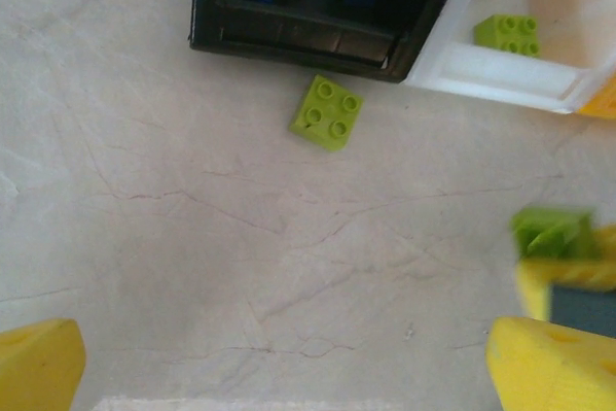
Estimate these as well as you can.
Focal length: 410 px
Projected onto the approach axis, the distance from the fingertips to the loose lime lego comes to 15.5 cm.
The side offset from the fingertips to the loose lime lego works out to 2.5 cm to the right.
As shown by the wrist cam, the gripper reaches the loose lime lego in aim by moving up.
